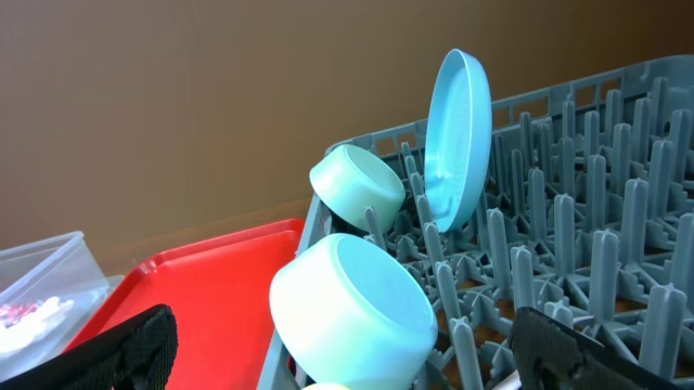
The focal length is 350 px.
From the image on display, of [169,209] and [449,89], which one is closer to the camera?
[449,89]

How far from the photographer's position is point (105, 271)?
24.20 inches

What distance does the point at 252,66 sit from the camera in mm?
558

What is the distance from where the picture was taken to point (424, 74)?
0.56 meters

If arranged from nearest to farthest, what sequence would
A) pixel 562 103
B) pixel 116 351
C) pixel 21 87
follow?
pixel 116 351, pixel 562 103, pixel 21 87

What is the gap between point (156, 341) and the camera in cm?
8.5

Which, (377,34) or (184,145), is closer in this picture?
(377,34)

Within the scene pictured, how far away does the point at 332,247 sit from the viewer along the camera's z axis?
0.23m

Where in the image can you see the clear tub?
(43, 272)

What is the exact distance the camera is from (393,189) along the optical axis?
0.40 metres

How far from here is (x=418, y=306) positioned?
0.24 meters

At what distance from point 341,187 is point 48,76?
1.801 feet

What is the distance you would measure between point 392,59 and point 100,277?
21.92 inches

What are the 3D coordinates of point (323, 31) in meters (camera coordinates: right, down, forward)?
(-0.030, -0.247, 0.535)

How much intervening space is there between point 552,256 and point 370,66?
1.243 ft

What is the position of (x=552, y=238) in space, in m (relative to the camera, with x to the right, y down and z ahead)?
(0.207, 0.045, 0.346)

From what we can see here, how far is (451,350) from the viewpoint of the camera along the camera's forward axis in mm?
271

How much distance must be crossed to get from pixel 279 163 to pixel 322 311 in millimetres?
456
